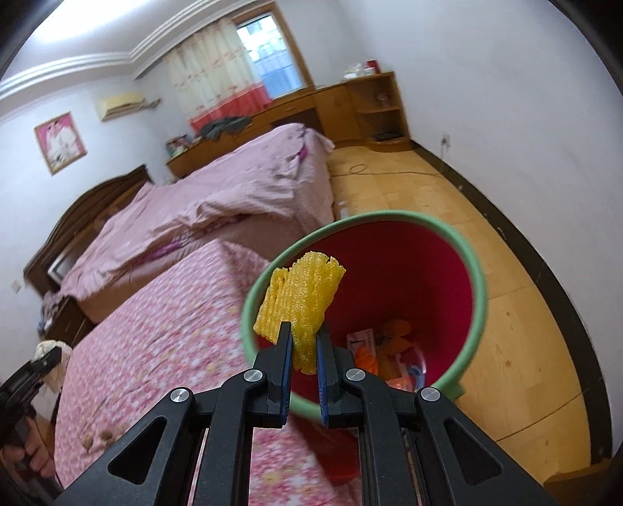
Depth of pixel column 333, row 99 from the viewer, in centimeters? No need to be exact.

223cm.

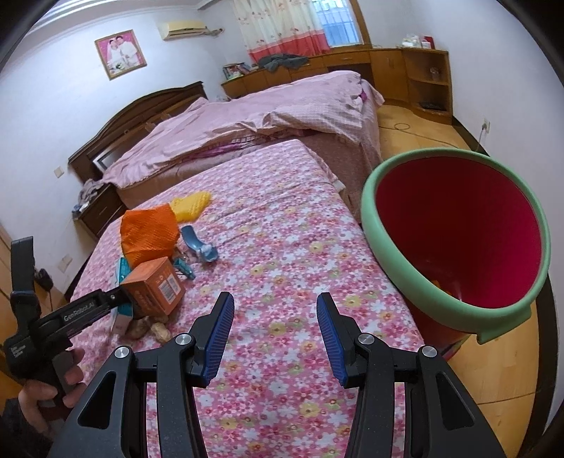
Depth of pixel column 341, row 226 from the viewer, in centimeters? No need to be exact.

21cm.

